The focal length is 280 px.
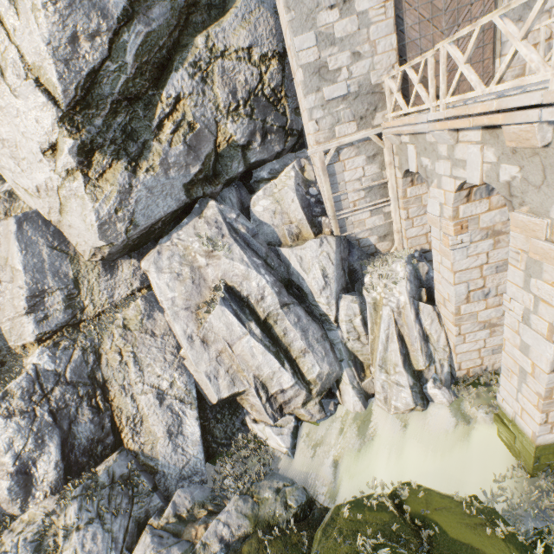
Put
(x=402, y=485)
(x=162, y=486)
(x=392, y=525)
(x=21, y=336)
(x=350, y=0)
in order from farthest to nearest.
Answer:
(x=21, y=336), (x=162, y=486), (x=350, y=0), (x=402, y=485), (x=392, y=525)

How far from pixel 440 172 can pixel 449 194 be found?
626 mm

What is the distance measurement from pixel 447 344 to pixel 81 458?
500 inches

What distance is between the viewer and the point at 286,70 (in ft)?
32.6

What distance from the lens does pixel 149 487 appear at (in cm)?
889

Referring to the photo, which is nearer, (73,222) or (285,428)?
(285,428)

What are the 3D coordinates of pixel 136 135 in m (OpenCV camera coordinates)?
(-4.75, -4.78, 9.35)

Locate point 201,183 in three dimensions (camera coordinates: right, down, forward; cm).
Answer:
(-286, -352, 1048)

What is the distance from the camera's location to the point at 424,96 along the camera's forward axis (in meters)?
6.34

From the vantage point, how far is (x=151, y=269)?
407 inches

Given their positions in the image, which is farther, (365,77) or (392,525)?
(365,77)

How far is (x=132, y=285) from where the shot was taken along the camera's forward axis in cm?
1110

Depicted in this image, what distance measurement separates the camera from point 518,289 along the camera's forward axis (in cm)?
538

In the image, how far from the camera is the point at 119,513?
821 cm

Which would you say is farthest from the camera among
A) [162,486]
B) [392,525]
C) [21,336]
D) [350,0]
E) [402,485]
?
[21,336]

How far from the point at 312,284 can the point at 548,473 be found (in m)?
7.57

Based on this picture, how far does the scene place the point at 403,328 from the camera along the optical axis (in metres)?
9.36

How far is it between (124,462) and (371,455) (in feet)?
26.2

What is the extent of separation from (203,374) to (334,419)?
4.83 metres

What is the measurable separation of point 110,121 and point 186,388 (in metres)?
9.37

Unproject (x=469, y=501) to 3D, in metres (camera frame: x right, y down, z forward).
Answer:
(4.38, 5.11, 6.30)

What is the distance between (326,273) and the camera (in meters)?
10.0

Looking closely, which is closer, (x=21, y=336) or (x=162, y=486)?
(x=162, y=486)
